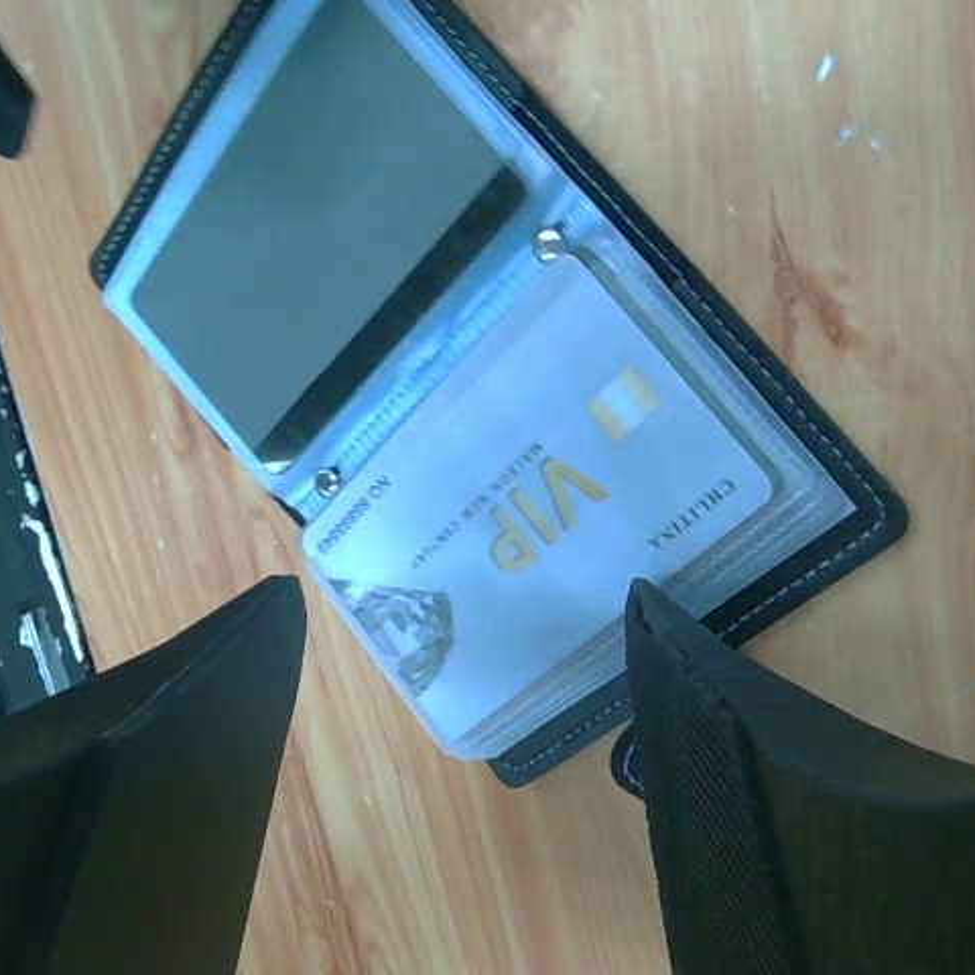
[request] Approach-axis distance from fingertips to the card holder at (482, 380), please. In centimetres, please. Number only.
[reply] 3.6
